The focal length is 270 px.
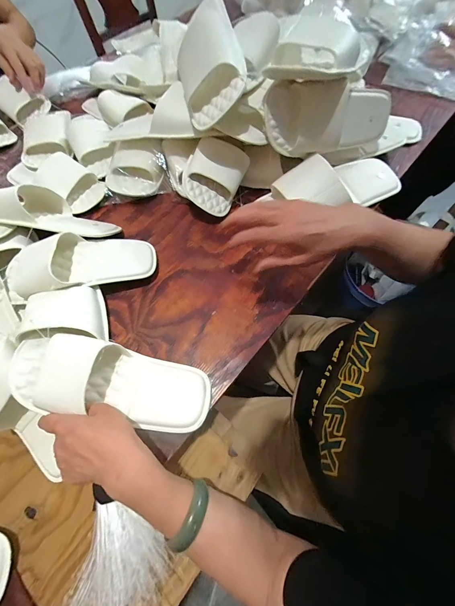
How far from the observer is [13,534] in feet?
1.132

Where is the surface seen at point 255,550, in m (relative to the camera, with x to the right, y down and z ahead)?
(0.028, 0.250, 0.272)

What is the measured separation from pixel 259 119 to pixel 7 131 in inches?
24.58

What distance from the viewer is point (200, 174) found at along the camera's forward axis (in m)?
0.458

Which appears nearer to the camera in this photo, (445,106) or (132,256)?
(132,256)

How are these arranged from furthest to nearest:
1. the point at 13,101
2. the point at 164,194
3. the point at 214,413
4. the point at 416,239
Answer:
the point at 13,101 → the point at 164,194 → the point at 214,413 → the point at 416,239

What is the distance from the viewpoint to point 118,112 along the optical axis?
579 mm

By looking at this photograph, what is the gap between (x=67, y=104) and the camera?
28.20 inches

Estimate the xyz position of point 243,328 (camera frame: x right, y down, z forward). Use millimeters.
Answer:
(24, 38, 402)

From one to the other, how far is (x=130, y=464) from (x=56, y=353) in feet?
0.567

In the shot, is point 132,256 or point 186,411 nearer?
point 186,411

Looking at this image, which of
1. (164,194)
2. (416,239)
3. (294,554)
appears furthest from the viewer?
(164,194)

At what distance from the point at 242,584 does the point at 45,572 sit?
25.4 centimetres

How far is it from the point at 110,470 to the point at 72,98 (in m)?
0.907

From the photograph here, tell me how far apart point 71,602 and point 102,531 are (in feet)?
0.223

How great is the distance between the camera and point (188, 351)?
0.392 meters

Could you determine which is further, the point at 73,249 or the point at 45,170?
the point at 45,170

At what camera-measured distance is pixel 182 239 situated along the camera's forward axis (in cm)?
48.1

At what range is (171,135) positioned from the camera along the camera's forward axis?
471mm

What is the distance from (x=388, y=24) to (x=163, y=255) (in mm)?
906

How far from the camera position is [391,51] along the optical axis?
0.724 meters

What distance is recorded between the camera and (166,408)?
343mm

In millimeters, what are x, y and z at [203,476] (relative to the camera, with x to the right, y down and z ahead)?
(-33, 235, 364)
